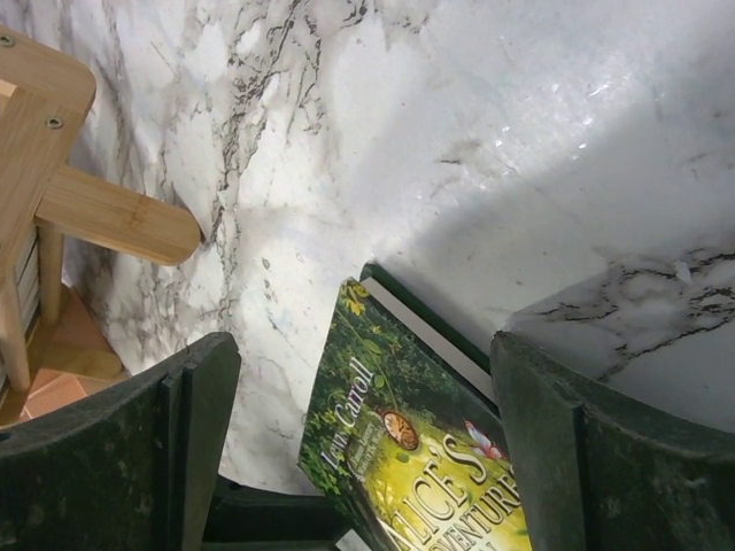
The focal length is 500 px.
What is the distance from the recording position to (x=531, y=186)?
0.122m

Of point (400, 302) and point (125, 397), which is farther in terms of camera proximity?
point (400, 302)

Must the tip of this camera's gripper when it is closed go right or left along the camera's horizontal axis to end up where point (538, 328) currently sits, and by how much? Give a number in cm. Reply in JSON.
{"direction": "right", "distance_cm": 4.9}

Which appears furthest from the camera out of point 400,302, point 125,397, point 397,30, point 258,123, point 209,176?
point 209,176

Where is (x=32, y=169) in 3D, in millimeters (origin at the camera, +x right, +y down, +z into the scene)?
(-152, -48, 229)

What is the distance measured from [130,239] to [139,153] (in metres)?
0.063

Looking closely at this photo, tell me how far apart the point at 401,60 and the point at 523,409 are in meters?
0.095

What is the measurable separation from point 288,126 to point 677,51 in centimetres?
12.4

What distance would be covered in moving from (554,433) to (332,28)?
0.124 metres

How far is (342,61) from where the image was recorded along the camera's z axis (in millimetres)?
149

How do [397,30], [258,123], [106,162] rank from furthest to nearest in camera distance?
[106,162] > [258,123] > [397,30]

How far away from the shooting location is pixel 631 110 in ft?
0.328

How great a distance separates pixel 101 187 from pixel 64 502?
208mm

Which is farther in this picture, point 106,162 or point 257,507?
point 106,162

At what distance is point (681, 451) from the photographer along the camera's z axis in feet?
0.184

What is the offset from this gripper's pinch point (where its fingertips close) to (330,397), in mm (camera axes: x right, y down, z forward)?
(-15, 31, 60)

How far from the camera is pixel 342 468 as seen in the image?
0.233 metres

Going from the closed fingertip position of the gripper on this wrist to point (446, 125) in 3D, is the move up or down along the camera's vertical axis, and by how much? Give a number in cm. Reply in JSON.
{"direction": "up", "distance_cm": 6.0}

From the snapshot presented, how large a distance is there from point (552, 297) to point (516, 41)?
64 millimetres

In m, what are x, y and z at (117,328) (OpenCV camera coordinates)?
(-0.241, 0.052, 0.486)

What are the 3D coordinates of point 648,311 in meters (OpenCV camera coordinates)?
(0.066, 0.009, 0.114)

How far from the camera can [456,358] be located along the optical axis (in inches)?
5.99

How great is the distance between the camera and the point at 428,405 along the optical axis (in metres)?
0.162

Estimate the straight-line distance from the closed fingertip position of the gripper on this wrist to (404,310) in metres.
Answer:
0.018

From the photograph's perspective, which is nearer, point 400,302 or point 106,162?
point 400,302

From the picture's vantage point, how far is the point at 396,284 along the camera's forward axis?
0.173m

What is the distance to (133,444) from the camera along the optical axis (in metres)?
0.087
